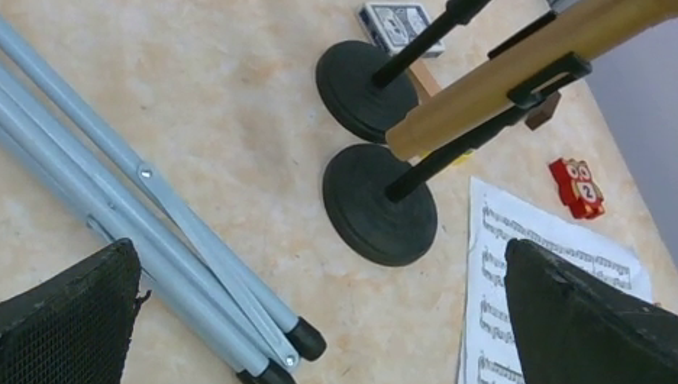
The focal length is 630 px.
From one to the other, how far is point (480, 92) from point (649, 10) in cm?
10.1

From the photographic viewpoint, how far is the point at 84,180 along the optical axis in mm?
341

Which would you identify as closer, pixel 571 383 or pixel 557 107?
pixel 571 383

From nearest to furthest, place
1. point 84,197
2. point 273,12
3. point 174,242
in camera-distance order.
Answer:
point 84,197 < point 174,242 < point 273,12

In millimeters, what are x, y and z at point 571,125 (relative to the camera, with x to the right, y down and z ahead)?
(296, -85, 804)

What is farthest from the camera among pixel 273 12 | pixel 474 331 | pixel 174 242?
pixel 273 12

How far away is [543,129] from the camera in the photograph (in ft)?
2.504

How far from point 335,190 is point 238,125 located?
9.5cm

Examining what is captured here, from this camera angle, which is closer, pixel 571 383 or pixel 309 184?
pixel 571 383

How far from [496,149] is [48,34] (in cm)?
45.7

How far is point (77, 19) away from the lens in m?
0.466

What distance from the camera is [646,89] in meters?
0.875

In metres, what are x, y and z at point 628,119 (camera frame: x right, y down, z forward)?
(0.410, -0.103, 0.895)

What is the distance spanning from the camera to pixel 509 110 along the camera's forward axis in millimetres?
395

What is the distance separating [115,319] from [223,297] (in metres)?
0.251

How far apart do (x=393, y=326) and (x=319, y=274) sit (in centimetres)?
7.4

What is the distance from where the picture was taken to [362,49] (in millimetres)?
611

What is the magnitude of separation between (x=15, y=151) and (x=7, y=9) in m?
0.144

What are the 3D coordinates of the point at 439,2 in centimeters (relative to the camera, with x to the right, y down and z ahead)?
(12.4, -23.5, 77.1)

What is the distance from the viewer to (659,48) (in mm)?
861

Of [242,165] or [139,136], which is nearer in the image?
[139,136]

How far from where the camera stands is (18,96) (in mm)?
342

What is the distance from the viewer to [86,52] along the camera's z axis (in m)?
0.457
